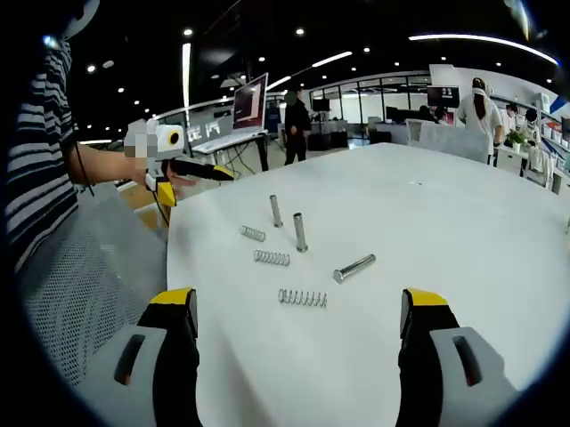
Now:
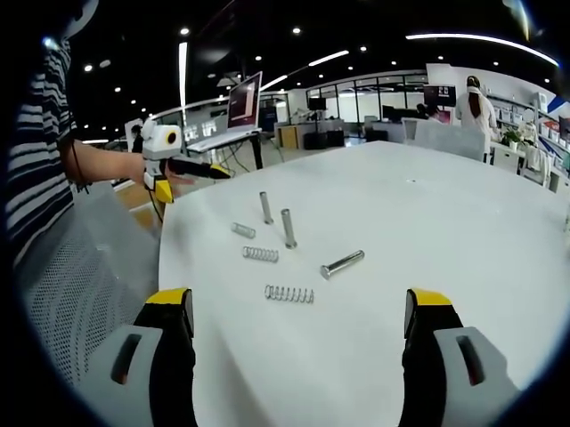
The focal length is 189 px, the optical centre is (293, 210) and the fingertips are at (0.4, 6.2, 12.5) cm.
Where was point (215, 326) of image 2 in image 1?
[220, 326]
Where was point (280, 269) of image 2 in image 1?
[292, 273]
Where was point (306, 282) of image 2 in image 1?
[320, 286]
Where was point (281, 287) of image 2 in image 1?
[295, 291]
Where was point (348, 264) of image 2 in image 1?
[361, 268]
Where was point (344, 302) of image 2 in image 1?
[356, 305]
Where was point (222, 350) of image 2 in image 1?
[226, 350]
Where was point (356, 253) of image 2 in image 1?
[368, 256]
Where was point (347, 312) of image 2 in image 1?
[360, 315]
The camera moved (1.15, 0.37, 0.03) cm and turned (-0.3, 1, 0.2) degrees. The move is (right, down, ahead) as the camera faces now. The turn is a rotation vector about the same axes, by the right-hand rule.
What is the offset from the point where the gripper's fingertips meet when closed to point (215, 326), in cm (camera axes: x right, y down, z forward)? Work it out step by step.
Match in image 1: (220, 326)
Lens distortion: too large to triangulate
Depth by eye ~ 15.8 cm
Right of the camera ~ -8.1 cm
Down from the camera ~ 12.1 cm
From the fingertips = (right, down, depth) - fingertips = (-8.1, 12.1, 15.8) - (0.4, 6.2, 12.5) = (-8.5, 5.9, 3.3) cm
Between the fingers? no
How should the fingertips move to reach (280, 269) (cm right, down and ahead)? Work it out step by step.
Match in image 1: (292, 273)
Lens distortion: small
Corrected for the turn = (292, 273) rotated by (0.3, -1, -0.2) degrees = (289, 272)
Shift in x = 289 - 280 = 9 px, too small to triangulate
Depth by eye ~ 22.9 cm
Right of the camera ~ -1.5 cm
Down from the camera ~ 7.5 cm
From the fingertips = (right, down, depth) - fingertips = (-1.5, 7.5, 22.9) - (0.4, 6.2, 12.5) = (-1.9, 1.3, 10.4) cm
Between the fingers? no
